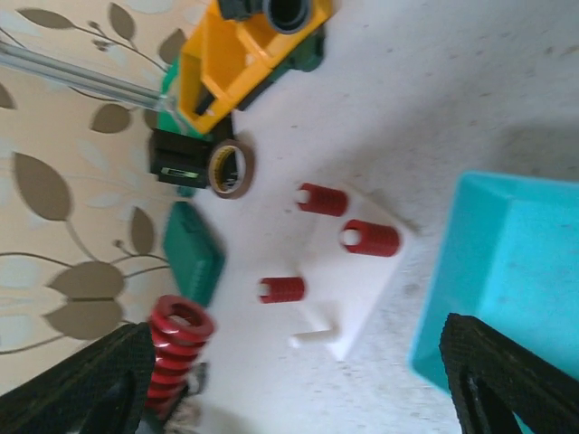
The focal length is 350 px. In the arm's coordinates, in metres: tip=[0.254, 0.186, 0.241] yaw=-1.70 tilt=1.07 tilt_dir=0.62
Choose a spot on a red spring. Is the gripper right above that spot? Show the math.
Red spring: pixel (318, 199)
Going straight down, the gripper lands at: (565, 312)
Offset right in the image ≈ -0.178 m
Offset up in the image ≈ 0.109 m
Image right, in the arm's axes = (cos(yaw), sin(yaw)) = (cos(-1.70), sin(-1.70)) = (-0.129, -0.992)
Image up, in the arm's axes = (-sin(yaw), cos(yaw)) = (0.992, -0.129)
Move = offset right × image right + offset up × image up = -0.178 × (-0.129, -0.992) + 0.109 × (0.992, -0.129) = (0.131, 0.163) m
Goal = tip + move = (0.254, 0.186) + (0.131, 0.163) = (0.385, 0.349) m
Length of the move = √(0.131² + 0.163²) = 0.209 m
Lined up (within 0.02 m)? 0.209 ≥ 0.02, so no
